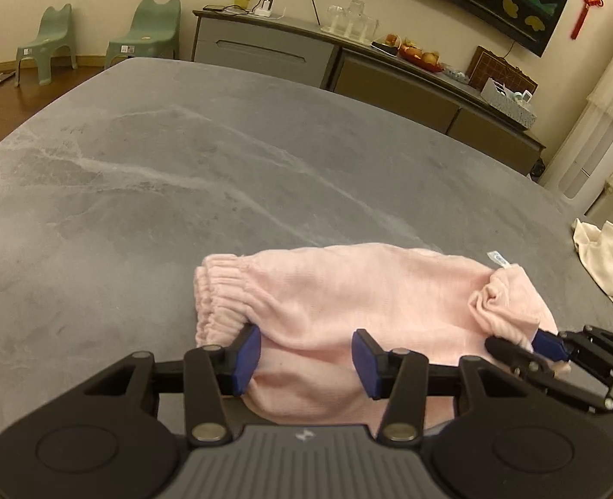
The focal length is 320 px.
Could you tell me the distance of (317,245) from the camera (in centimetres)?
23.3

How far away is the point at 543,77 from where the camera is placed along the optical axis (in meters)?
1.269

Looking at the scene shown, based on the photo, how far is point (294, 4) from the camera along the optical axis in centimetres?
124.8

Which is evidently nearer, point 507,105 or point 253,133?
point 253,133

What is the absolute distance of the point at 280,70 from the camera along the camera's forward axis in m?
1.225

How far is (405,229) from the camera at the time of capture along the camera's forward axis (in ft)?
0.917

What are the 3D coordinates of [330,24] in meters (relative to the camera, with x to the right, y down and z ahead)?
(0.109, -1.025, 1.215)

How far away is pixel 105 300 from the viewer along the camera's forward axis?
15.6 centimetres

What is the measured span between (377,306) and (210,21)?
1.408 m

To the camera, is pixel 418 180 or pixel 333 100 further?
pixel 333 100

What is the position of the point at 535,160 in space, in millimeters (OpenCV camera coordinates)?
(1139, -462, 1284)

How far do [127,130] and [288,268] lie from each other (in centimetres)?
24.0

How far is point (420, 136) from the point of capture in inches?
18.58

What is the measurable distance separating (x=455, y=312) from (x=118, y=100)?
1.378 feet

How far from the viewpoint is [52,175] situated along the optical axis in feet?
0.682

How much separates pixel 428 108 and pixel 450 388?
140.0cm

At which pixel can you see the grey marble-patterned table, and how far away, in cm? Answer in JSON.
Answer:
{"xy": [173, 176], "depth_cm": 24.3}

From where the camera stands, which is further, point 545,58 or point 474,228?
point 545,58
